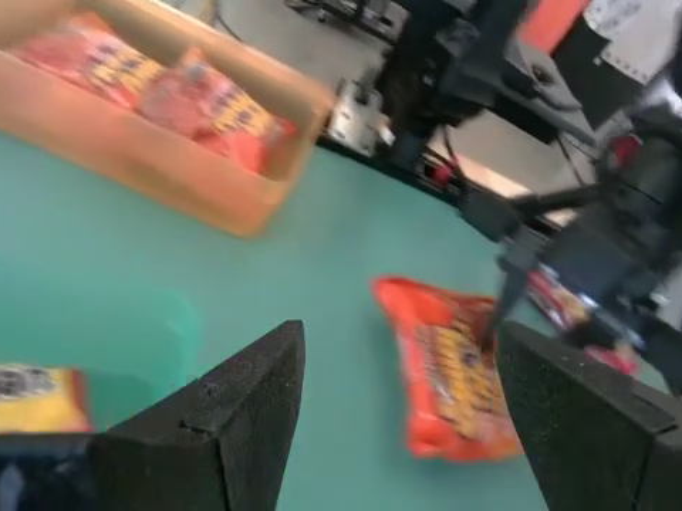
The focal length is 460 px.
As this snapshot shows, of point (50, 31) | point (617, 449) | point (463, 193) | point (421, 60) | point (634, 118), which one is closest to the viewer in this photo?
point (617, 449)

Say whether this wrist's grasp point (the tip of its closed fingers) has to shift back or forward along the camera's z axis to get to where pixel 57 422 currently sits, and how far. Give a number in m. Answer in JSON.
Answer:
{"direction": "forward", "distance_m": 0.076}

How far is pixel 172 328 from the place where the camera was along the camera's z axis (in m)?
0.28

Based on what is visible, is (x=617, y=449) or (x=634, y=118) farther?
(x=634, y=118)

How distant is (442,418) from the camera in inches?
10.89

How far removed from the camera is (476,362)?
0.32m

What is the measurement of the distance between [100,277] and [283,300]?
0.388ft

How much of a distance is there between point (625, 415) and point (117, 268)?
0.975ft

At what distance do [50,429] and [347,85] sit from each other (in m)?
0.51

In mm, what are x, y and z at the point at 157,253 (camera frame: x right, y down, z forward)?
(-125, -1, 318)

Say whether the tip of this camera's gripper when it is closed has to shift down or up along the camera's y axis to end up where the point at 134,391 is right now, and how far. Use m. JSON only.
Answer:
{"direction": "down", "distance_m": 0.053}

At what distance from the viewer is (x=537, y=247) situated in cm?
32.0

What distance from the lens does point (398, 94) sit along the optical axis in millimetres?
502

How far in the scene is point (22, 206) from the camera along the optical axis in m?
0.30

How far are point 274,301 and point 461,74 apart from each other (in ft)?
0.92

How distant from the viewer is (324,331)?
332 mm

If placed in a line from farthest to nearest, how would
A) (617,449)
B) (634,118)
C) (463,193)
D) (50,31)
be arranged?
1. (463,193)
2. (50,31)
3. (634,118)
4. (617,449)

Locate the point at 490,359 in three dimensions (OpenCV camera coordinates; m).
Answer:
(0.109, 0.076, 0.328)

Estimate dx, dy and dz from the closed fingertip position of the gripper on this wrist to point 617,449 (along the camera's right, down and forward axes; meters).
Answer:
(0.024, 0.007, -0.047)

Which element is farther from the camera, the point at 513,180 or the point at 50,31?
the point at 513,180

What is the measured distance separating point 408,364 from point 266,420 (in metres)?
0.23

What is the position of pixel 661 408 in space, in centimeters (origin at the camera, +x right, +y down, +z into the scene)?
(4.5, 2.2, 6.2)

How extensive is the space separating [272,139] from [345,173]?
0.14m

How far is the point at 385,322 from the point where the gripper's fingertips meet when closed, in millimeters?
259

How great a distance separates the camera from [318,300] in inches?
13.78

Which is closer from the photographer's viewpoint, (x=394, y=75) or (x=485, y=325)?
(x=485, y=325)

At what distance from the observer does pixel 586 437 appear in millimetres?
69
